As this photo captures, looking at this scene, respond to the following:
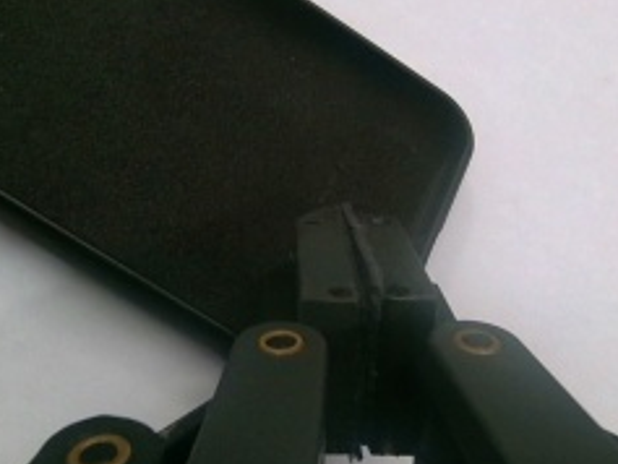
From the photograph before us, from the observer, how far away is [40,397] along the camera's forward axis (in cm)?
9.1

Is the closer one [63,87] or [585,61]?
[63,87]

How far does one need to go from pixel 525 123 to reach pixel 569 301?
0.159 feet

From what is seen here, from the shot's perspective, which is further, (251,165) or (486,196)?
(486,196)

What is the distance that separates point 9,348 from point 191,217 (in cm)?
3.8

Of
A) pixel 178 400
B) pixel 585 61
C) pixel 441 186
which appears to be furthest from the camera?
pixel 585 61

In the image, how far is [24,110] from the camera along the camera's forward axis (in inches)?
3.74

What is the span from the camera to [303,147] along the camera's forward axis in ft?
0.37

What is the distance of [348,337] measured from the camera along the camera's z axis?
76 mm

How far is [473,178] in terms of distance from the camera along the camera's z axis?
0.14 m

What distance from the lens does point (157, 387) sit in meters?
0.10

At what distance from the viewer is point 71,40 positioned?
103 millimetres

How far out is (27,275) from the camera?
0.10 metres

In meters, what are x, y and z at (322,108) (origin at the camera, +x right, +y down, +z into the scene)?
(0.003, -0.026, 0.119)

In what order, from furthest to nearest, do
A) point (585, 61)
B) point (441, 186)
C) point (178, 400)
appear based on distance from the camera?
point (585, 61) > point (441, 186) > point (178, 400)

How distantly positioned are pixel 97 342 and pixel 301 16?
8.3 centimetres

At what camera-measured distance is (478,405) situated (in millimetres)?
62

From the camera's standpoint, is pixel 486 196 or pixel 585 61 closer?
pixel 486 196

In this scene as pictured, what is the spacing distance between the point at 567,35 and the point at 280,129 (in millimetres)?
111

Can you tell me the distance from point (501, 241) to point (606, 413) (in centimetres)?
4.4

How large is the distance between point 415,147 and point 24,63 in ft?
0.26

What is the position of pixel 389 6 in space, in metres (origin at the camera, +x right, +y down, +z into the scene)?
(0.021, -0.061, 0.155)

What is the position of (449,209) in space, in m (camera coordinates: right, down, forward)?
(0.031, -0.005, 0.128)
